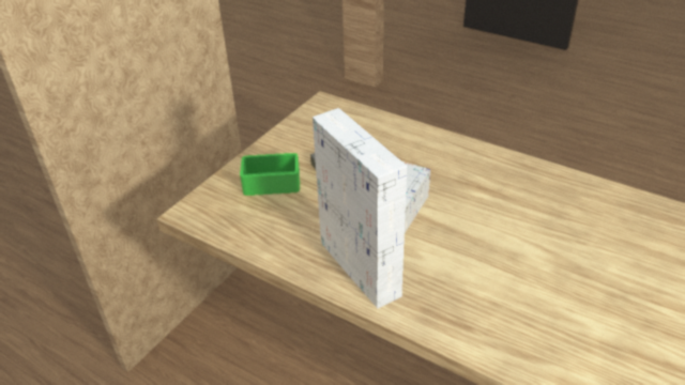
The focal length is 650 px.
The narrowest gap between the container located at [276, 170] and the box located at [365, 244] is 0.139 m.
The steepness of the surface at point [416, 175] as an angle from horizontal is 1°.
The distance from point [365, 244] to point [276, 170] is 0.359 m.
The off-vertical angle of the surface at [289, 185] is 0°.
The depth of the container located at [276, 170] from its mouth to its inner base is 0.038 m.
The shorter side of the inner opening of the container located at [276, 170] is 0.054 m.
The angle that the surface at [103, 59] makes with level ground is 90°.
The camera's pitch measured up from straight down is 51°.
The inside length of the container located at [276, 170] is 0.093 m.
